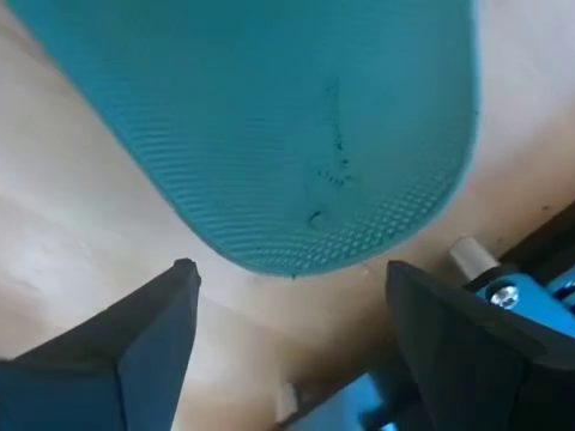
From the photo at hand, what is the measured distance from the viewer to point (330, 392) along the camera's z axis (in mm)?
165

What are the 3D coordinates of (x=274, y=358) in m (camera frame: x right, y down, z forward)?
(-0.006, 0.065, 0.176)

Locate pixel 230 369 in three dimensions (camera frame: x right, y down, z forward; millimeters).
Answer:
(-26, 70, 176)

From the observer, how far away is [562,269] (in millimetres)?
142

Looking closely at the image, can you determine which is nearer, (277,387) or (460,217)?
(460,217)

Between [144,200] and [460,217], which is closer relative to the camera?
[144,200]

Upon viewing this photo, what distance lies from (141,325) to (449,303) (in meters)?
0.060

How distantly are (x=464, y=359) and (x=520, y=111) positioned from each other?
0.087m

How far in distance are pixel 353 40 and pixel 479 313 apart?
0.072m

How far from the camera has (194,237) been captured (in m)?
0.134

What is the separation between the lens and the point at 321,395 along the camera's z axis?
167 millimetres

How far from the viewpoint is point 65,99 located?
0.337 feet

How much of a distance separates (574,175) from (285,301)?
0.114m

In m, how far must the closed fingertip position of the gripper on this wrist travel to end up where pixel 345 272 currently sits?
0.047

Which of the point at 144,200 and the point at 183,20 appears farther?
the point at 144,200

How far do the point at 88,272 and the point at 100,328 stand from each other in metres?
0.084

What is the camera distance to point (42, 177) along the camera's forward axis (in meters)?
0.114

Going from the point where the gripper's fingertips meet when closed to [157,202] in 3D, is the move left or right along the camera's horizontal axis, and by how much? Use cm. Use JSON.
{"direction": "left", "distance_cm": 4.7}

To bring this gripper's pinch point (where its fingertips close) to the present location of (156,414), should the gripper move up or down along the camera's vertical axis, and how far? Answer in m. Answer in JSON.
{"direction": "down", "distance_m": 0.019}

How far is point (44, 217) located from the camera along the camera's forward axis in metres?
0.122

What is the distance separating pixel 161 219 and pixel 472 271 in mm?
112

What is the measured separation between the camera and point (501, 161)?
135mm

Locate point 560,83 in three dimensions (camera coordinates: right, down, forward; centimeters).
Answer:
(8.3, -4.0, 12.2)

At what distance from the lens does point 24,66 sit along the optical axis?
0.097 meters

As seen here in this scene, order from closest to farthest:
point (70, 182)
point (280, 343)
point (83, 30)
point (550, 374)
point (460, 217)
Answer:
point (550, 374) < point (83, 30) < point (70, 182) < point (460, 217) < point (280, 343)

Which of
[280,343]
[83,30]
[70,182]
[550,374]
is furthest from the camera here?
[280,343]

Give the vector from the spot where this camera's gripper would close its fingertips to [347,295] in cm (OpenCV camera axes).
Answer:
(2.0, 1.4, 5.0)
